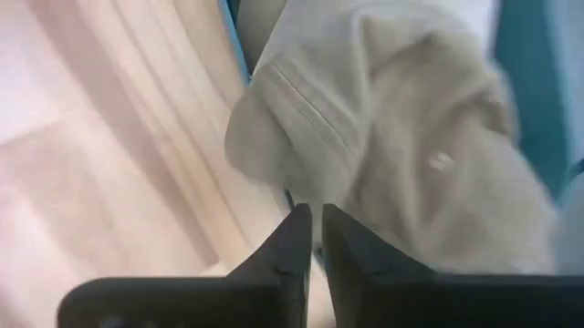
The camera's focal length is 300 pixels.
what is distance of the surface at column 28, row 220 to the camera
About 20.2cm.
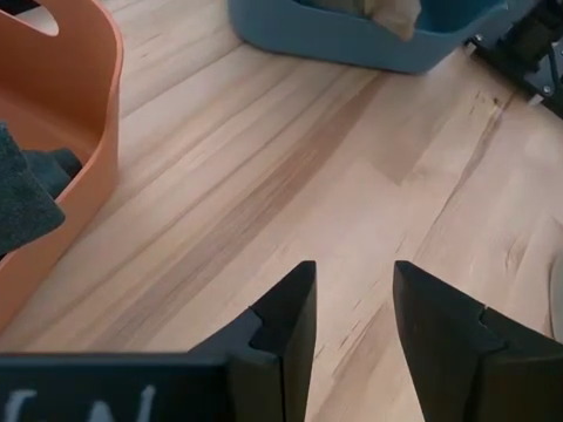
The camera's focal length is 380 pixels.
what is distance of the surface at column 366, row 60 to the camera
About 39.6cm.
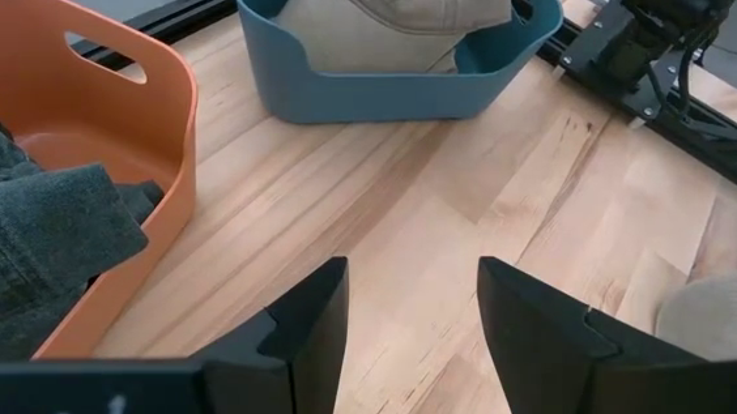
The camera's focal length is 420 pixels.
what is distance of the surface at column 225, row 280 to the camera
About 31.3cm.
